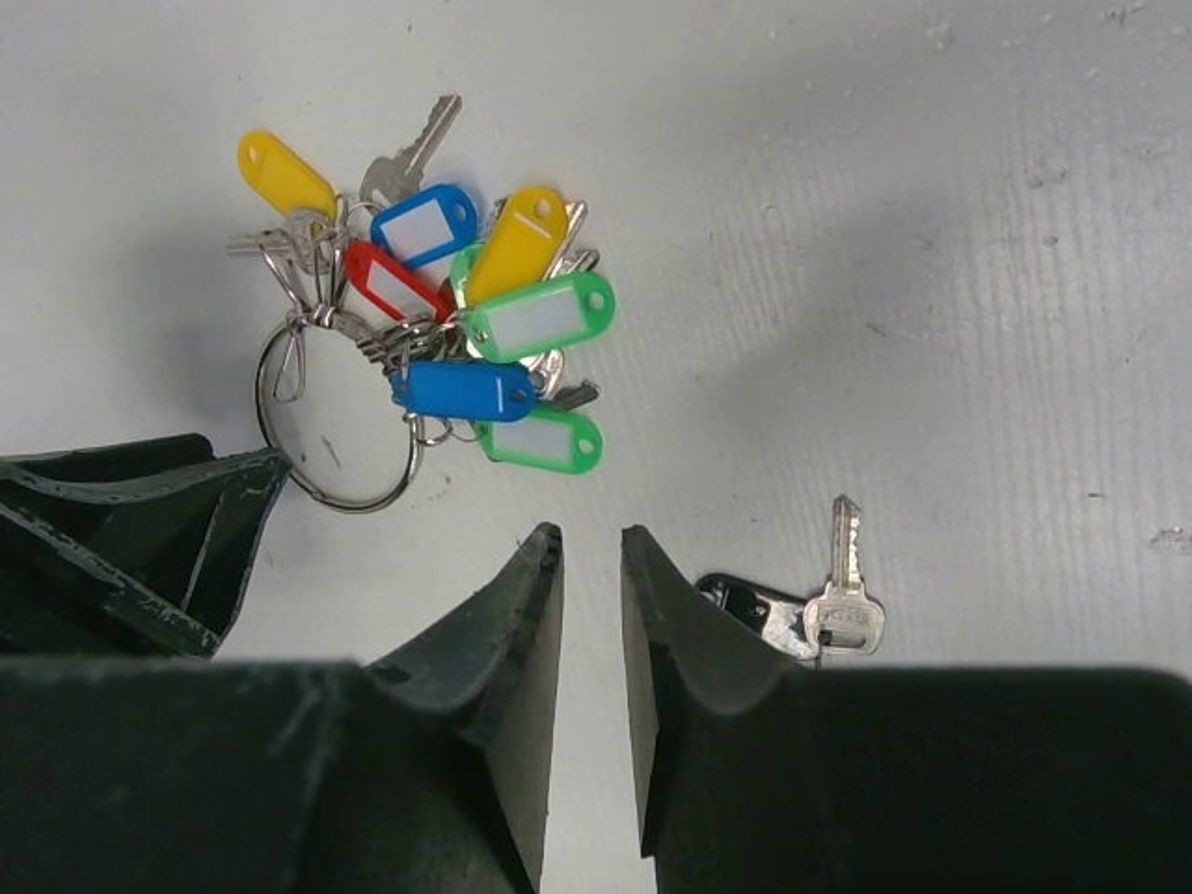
To hold on to the silver key at (392, 181) with a single half-width crop, which side should I cut away, right or left?
right
Which edge of the photo, left or right, is the red-tagged key at (379, 278) nearer to?
left
